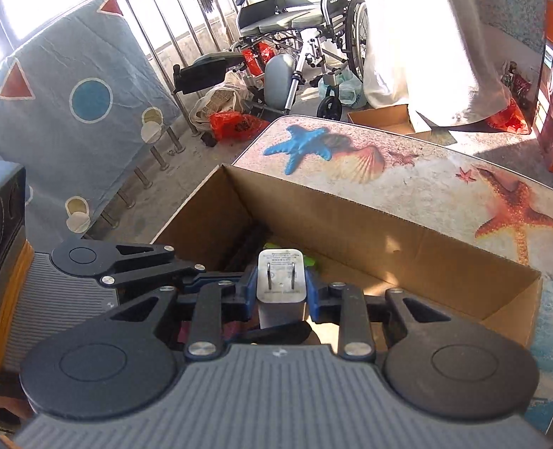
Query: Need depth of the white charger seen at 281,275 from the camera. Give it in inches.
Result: 5.4 inches
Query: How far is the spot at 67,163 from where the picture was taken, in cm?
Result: 90.2 centimetres
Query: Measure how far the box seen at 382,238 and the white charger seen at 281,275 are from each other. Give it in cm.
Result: 11.0 centimetres
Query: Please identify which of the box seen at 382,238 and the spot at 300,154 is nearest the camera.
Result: the box seen at 382,238
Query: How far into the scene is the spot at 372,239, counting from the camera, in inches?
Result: 8.5 inches
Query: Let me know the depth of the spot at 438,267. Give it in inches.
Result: 7.3 inches
